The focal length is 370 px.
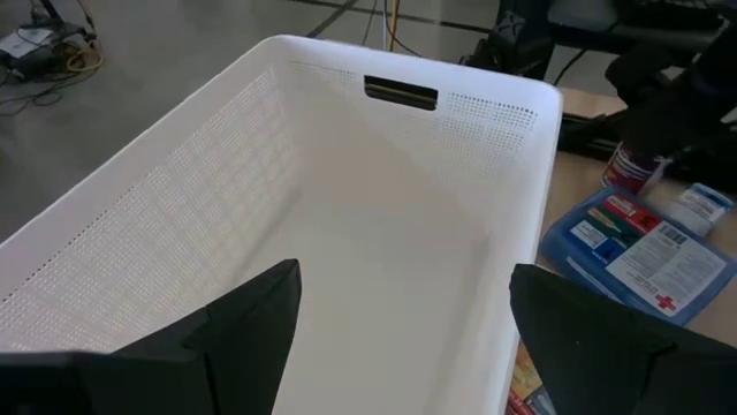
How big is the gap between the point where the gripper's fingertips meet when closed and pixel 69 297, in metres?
0.28

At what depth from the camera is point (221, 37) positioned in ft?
9.13

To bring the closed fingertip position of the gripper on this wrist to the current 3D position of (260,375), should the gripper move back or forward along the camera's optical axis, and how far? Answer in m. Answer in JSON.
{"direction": "back", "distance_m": 0.031}

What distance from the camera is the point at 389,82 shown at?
37.5cm

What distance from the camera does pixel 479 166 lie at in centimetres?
40.2

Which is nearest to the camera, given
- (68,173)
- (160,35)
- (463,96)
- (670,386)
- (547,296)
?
(670,386)

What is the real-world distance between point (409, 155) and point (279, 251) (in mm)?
200

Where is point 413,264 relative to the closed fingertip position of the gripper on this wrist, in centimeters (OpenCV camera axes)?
(4.1, 4.5, 34.1)

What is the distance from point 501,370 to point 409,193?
0.30 metres

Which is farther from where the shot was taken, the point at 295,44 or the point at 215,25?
the point at 215,25

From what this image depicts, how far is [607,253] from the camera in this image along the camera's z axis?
40.7 centimetres

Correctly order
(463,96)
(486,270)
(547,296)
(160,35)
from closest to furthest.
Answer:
(547,296), (463,96), (486,270), (160,35)

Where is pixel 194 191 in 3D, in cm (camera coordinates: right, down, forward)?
(-16.7, -1.8, 34.8)

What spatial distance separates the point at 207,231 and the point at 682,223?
0.54 metres

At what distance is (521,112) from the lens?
341 millimetres

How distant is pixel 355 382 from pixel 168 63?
2.86m

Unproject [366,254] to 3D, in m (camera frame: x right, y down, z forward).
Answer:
(-0.006, 0.053, 0.461)

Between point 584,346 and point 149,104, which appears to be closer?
point 584,346

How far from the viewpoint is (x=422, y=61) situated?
0.34 m

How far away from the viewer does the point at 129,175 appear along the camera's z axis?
0.28m

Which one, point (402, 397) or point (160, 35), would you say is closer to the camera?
point (402, 397)

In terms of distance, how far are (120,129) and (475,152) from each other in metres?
2.37

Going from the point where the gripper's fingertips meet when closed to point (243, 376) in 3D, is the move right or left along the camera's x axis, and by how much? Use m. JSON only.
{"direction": "left", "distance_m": 0.034}

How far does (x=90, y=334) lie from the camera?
0.944 feet

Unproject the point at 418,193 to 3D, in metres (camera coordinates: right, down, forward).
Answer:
(0.059, -0.022, 0.470)

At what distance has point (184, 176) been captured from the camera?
33.3 cm

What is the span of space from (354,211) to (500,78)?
0.25 m
